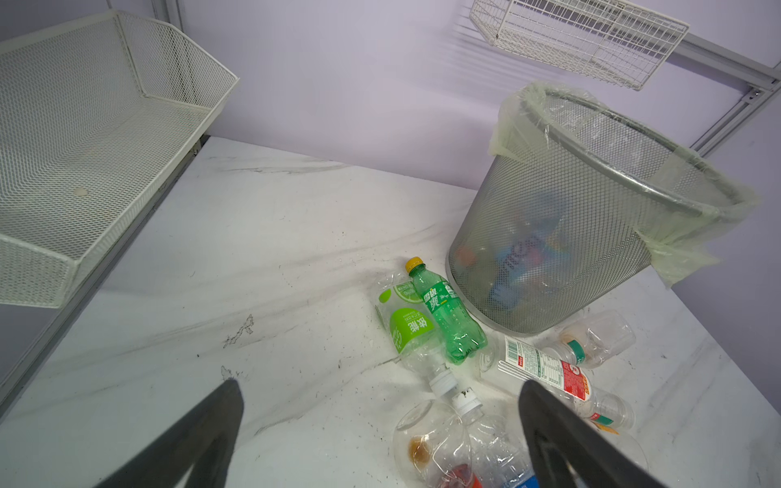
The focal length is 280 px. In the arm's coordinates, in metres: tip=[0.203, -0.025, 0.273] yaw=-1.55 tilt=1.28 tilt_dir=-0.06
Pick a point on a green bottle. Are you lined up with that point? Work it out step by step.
Green bottle: pixel (465, 336)
Where the gripper would land, going straight down: below the image
Offset right in the image: about 0.170 m
Offset up in the image: about 0.147 m
Image right, in the arm's axes = (cos(yaw), sin(yaw)) = (cos(-1.55), sin(-1.55)) = (0.021, -1.000)
Image up, in the arm's axes = (-sin(yaw), cos(yaw)) = (1.000, 0.021)
Move = offset right * image right + offset up * image up = 0.170 * (0.021, -1.000) + 0.147 * (1.000, 0.021) = (0.151, -0.167) m
Goal = tip + move = (0.203, -0.025) + (0.151, -0.167) = (0.354, -0.192) m
Distance to move = sqrt(0.151^2 + (-0.167)^2) = 0.225 m
Lined up (within 0.02 m)? 0.225 >= 0.02, so no
